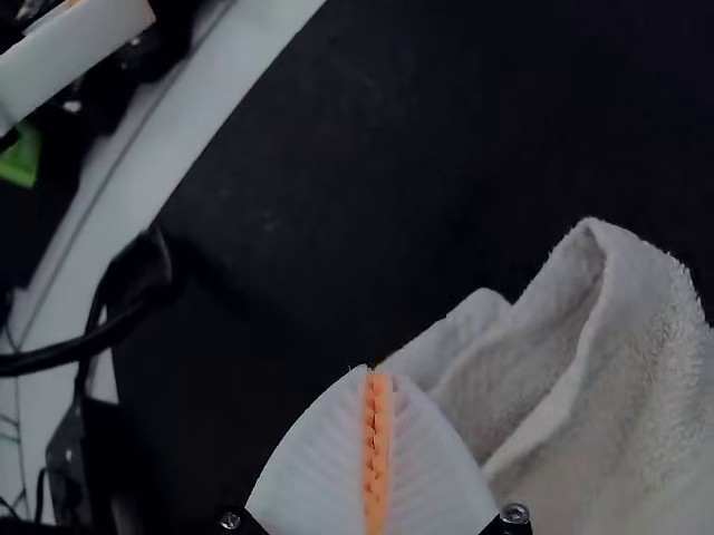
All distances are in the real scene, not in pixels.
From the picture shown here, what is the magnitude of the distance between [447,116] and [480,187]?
4.7 centimetres

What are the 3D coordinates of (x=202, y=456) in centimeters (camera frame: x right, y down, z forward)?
(-9.7, 10.6, 34.4)

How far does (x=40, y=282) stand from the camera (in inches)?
29.54

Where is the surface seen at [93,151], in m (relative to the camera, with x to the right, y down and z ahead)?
(-0.363, -0.171, 0.733)

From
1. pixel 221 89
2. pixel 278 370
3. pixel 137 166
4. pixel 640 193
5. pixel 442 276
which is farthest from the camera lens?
pixel 137 166

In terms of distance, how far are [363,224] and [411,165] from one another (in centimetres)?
3.8

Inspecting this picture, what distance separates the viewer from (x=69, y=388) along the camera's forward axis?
22.14 inches

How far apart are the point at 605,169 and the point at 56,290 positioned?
2.204 feet

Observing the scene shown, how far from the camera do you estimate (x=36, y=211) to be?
71.6 cm

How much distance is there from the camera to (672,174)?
0.194 metres

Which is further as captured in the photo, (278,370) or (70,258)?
(70,258)

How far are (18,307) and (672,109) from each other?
2.976 ft

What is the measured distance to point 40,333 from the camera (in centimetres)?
69.5

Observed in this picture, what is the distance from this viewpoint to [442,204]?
0.270 meters

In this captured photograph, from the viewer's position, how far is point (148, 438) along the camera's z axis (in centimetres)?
39.4

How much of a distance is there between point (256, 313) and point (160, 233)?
0.116 meters

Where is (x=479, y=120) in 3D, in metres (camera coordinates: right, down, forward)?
(0.052, -0.072, 0.268)

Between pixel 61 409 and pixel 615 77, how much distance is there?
59.2 cm

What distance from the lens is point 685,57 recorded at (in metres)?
0.198

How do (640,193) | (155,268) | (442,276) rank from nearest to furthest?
(640,193) < (442,276) < (155,268)

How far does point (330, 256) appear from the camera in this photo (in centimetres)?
31.2

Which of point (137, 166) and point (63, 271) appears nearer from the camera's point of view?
point (137, 166)

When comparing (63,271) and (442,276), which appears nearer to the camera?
(442,276)
